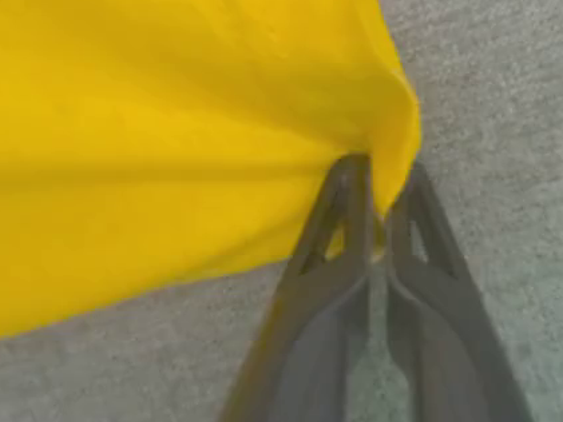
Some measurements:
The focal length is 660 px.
lens-to-pixel (183, 48) distance: 0.090 metres
sensor-to-pixel (412, 76) distance: 0.087 metres
distance camera to pixel (404, 16): 0.086 metres
pixel (404, 16) to pixel (183, 48) dist: 0.031 metres
pixel (88, 66) depth (from camera): 0.096 metres
pixel (538, 95) z-depth: 0.084 metres
measured depth of pixel (246, 298): 0.100 metres
